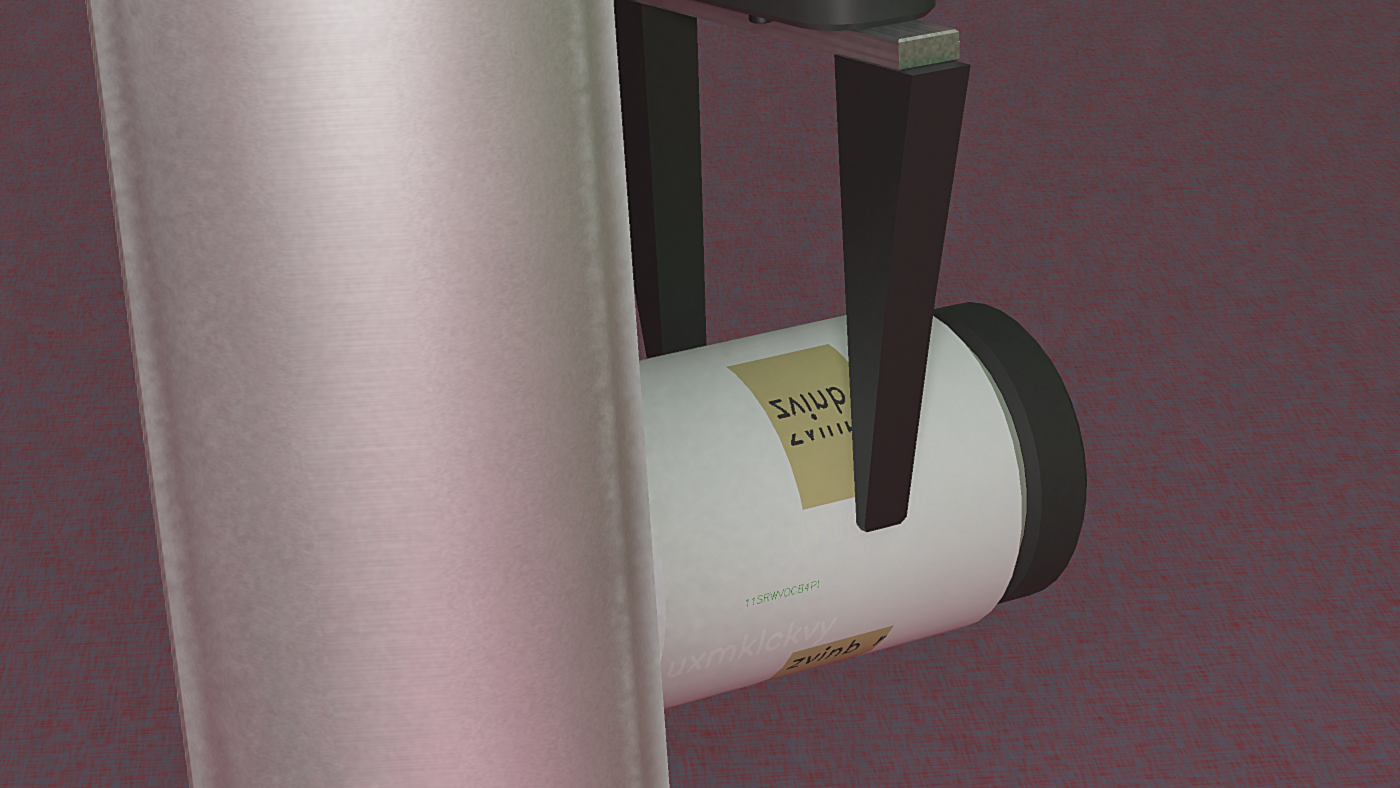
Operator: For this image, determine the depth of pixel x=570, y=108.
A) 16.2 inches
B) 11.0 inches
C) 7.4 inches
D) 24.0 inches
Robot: A
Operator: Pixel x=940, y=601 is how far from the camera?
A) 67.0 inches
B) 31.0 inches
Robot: B
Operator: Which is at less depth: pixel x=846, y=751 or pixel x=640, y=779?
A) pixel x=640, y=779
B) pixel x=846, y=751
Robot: A
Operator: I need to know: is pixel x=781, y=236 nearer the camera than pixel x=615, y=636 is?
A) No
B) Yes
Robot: A
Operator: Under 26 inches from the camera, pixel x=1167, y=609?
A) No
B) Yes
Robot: A
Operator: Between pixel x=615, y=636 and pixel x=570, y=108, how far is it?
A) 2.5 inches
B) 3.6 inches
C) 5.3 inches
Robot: A
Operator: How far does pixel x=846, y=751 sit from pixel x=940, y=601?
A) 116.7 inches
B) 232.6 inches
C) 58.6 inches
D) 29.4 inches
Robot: D
